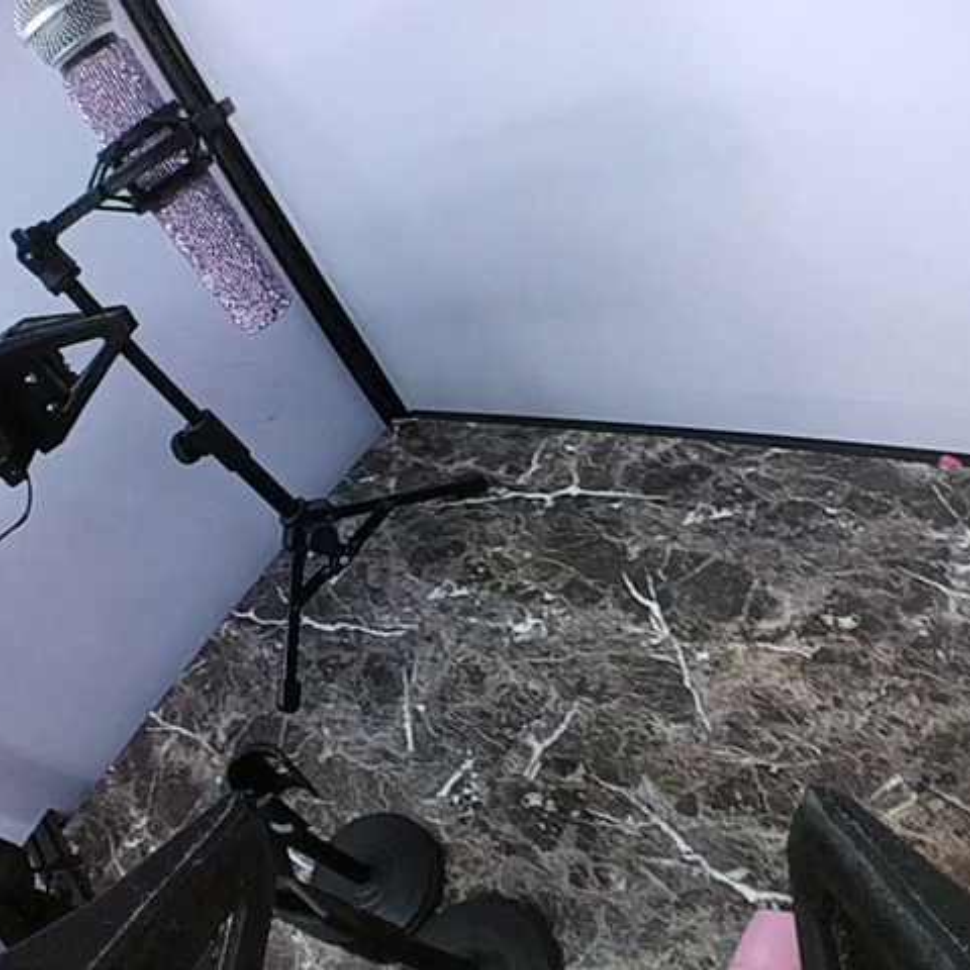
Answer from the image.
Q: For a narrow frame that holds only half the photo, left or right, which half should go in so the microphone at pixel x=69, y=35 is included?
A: Left
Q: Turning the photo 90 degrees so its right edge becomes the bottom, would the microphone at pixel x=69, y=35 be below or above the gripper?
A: Above
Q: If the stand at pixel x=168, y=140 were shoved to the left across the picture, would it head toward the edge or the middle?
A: The edge
